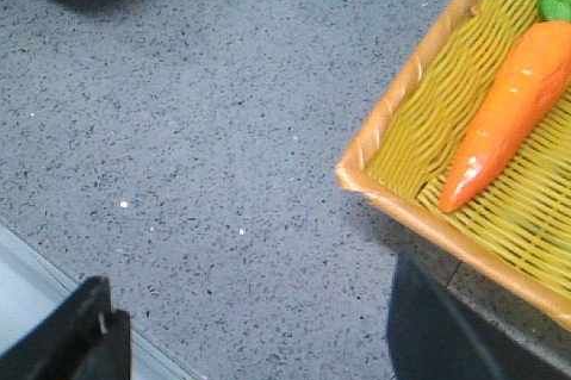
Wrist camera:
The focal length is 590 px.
(1) If this photo were cut into a left photo and a right photo, which one, left or right, would the toy carrot seen at (x=539, y=67) mostly be missing from?
Solution: Left
(2) Suppose you trimmed away the right half of the picture. Would most of the yellow basket seen at (x=545, y=232) remain?
Solution: No
